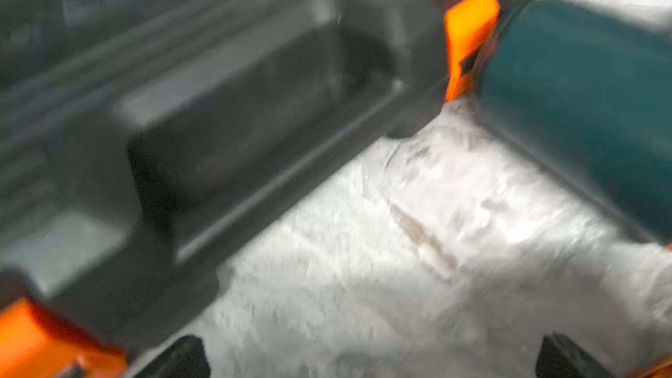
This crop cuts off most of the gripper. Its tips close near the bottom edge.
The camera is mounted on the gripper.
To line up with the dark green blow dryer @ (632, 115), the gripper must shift right.
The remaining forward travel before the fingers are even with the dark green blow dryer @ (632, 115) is 6.4cm.
